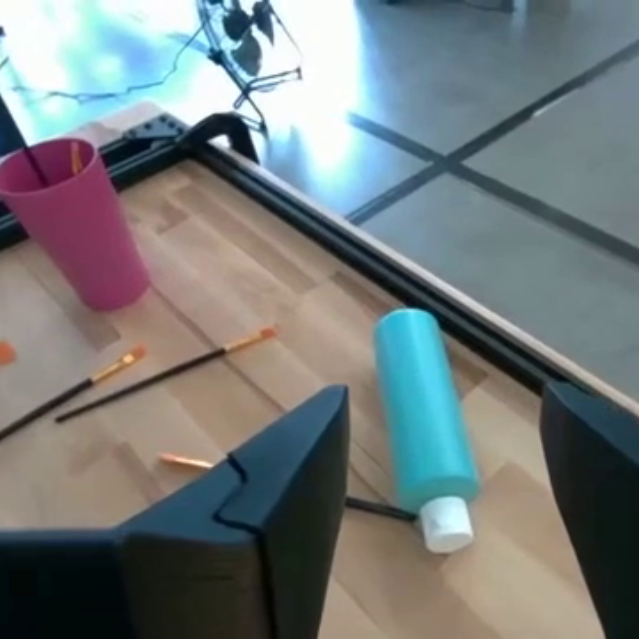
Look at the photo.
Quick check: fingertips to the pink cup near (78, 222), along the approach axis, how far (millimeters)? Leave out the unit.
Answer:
338
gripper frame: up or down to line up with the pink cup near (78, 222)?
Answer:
down
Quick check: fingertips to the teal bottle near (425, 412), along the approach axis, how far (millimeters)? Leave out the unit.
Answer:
215
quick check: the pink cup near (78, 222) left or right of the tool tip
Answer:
left
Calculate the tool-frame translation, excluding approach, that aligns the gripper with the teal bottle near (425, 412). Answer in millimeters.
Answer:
right by 2 and down by 125
